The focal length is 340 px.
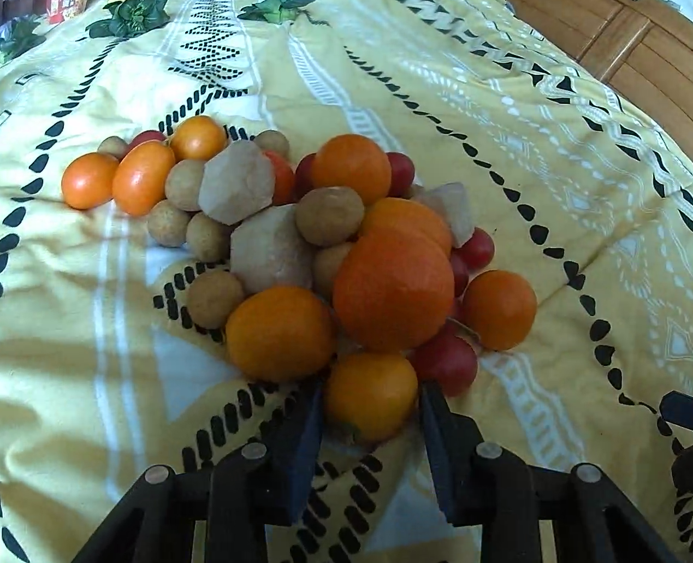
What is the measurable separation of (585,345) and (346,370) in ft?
0.503

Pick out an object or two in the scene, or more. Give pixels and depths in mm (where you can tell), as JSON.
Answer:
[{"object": "small yellow-orange fruit", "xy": [369, 395], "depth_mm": 99}, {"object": "wooden headboard", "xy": [677, 76]}, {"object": "yellow patterned bedspread", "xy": [568, 169], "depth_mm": 288}]

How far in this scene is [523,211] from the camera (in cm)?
21.1

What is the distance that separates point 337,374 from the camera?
4.23 inches

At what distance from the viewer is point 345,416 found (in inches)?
3.92

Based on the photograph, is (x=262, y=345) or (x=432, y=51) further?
(x=432, y=51)

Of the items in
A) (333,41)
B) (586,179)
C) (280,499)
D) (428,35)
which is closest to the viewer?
(280,499)

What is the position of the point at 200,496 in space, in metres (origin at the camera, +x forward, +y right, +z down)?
(0.063, -0.037, 0.050)

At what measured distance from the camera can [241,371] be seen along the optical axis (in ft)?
0.363

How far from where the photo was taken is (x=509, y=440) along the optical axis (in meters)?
0.119

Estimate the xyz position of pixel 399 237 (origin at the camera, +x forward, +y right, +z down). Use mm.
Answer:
(104, 16, -14)

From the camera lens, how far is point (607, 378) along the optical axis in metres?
0.155

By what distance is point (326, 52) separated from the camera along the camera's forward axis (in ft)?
1.083

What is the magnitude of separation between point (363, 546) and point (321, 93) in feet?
1.010

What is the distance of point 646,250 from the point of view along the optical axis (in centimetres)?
20.9

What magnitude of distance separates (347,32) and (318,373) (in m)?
0.525

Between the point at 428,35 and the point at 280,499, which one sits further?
the point at 428,35

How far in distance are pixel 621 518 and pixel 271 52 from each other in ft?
1.399
